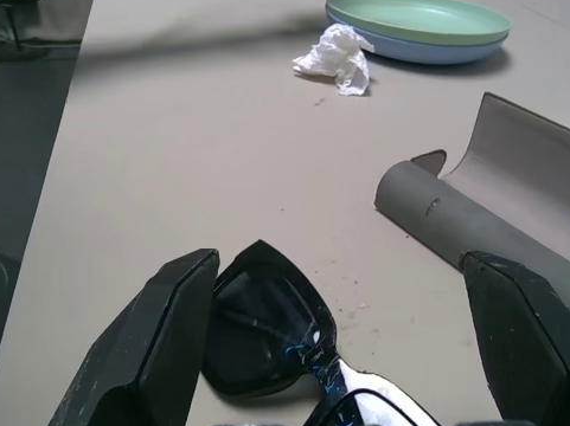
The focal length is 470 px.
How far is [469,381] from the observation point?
0.587 feet

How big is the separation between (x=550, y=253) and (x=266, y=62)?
0.297 meters

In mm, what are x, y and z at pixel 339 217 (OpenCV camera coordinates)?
(30, 2, 254)

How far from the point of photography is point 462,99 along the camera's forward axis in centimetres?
39.4

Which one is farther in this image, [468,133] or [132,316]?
[468,133]

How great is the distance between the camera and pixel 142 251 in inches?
8.60

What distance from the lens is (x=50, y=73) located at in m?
2.152

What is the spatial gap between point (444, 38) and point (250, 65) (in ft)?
0.560

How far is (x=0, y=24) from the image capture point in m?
2.217

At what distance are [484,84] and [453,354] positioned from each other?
31.9 cm

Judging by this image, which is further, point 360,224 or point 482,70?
point 482,70

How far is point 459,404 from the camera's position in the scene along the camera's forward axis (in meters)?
0.170

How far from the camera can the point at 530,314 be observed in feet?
0.290

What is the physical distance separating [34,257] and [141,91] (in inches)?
7.15

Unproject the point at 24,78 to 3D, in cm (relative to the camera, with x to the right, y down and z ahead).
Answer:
(-115.4, -59.6, 209.4)

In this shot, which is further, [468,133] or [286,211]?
[468,133]

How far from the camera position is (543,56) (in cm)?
50.6
